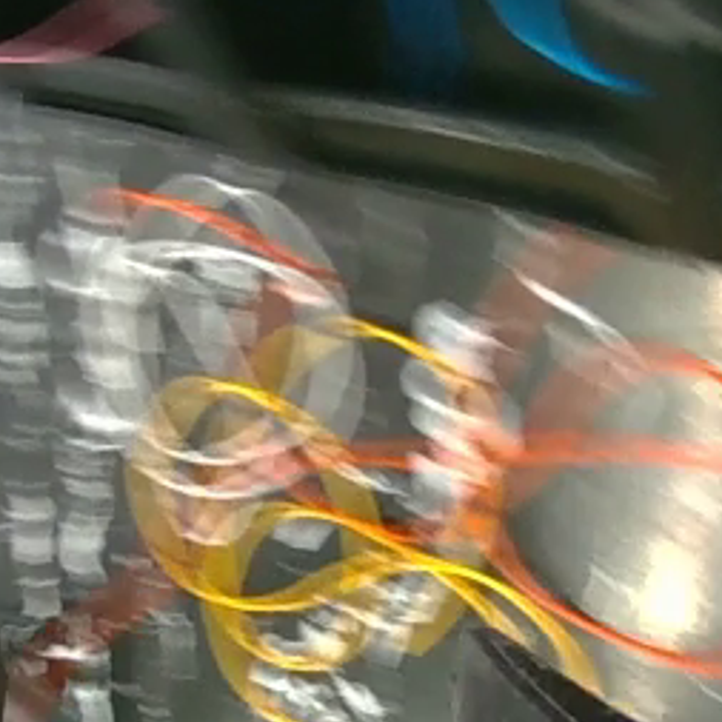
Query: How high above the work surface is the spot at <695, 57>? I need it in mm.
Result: 76
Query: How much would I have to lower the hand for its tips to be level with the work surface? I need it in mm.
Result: 152
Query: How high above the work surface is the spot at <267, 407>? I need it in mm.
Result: 0
